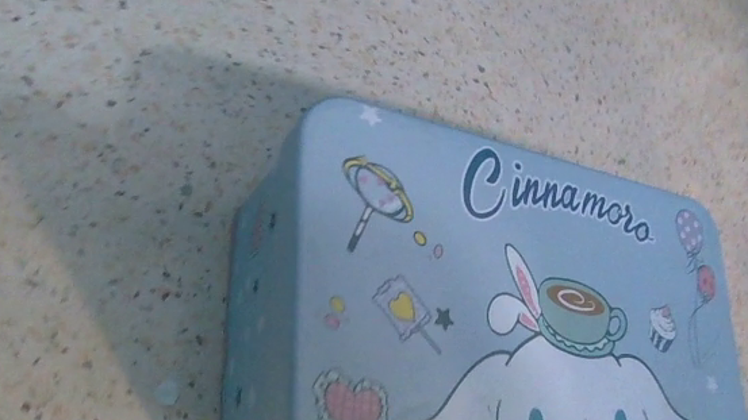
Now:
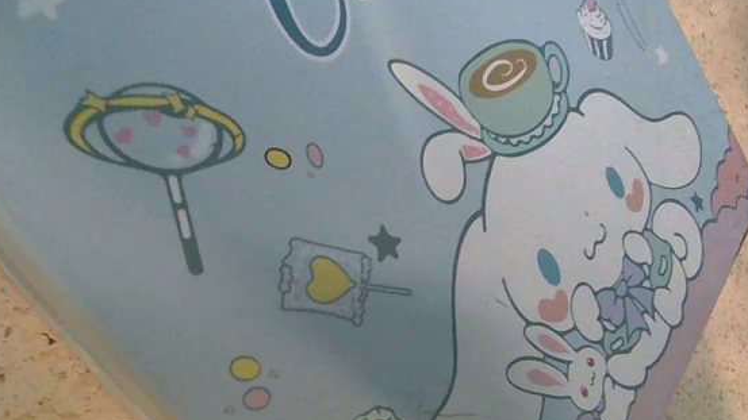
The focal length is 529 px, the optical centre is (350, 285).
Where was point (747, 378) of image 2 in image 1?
out of view
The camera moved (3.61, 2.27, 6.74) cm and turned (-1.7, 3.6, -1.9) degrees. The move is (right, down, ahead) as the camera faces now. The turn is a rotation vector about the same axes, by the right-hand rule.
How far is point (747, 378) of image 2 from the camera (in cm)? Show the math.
In image 1: out of view, so can't triangulate
Estimated depth ~ 29.2 cm
